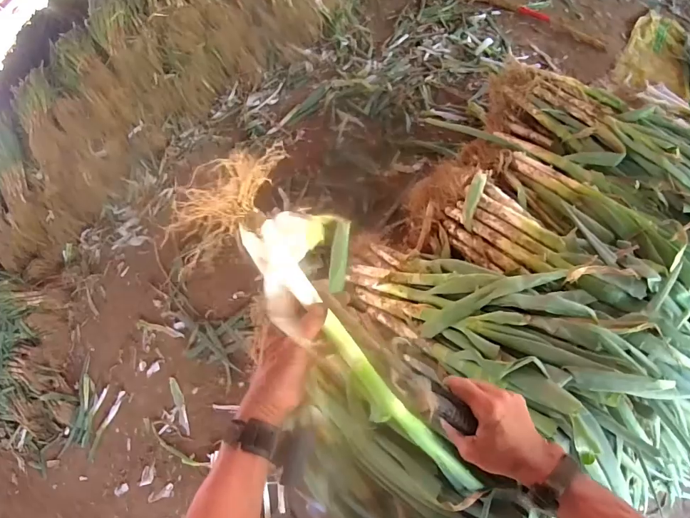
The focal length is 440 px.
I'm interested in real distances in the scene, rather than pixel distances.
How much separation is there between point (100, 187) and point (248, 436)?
2.519m

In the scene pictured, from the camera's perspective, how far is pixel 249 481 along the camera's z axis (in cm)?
38.8

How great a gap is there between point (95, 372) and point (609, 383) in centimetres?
219.1

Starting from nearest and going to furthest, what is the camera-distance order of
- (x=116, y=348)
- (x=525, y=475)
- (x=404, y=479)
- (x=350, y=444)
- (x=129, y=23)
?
(x=525, y=475), (x=404, y=479), (x=350, y=444), (x=116, y=348), (x=129, y=23)

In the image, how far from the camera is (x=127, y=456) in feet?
5.393

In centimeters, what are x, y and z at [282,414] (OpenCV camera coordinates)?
(-6.8, 16.8, 45.2)

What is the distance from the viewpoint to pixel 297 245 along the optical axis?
0.474 meters

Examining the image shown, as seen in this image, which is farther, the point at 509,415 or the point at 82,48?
the point at 82,48

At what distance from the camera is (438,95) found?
1.992 m

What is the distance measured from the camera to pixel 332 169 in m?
1.940

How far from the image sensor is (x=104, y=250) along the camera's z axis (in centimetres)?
227.3

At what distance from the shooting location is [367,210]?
70.66 inches

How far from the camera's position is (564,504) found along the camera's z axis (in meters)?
0.362

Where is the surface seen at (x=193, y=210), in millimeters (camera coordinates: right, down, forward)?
(-141, -48, 393)

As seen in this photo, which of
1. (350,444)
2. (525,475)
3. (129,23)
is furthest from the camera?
(129,23)

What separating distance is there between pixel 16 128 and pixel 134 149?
80.3cm

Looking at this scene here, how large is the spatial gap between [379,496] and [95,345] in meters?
1.822

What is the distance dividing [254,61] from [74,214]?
142.7 centimetres

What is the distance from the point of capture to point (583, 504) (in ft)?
1.136

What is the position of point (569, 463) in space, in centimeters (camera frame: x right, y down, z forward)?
(24.1, 20.8, 38.4)

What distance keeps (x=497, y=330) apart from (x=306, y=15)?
2.480 m

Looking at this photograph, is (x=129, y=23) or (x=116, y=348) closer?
(x=116, y=348)

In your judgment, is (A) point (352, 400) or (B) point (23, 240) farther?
(B) point (23, 240)
